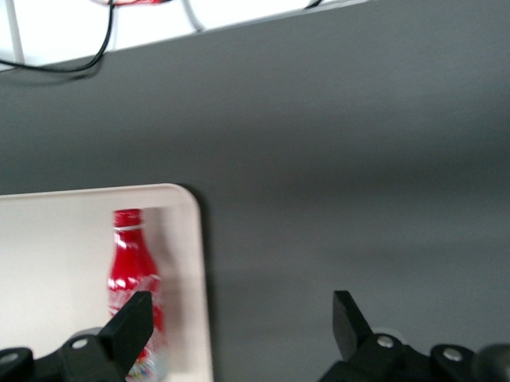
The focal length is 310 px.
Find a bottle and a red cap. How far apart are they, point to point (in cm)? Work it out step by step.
Bottle: pixel (133, 272), depth ~ 29.9 cm
Red cap: pixel (124, 218), depth ~ 30.0 cm
Offset across the image ~ 5.4 cm
Depth offset = 30.0 - 29.9 = 0.1 cm
Total distance = sqrt(offset across the image**2 + depth offset**2) = sqrt(5.4**2 + 0.1**2) = 5.4 cm
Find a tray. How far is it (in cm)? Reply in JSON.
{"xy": [57, 234], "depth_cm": 36.2}
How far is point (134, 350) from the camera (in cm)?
12.0
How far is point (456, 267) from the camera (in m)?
0.321
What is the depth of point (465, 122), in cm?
31.9
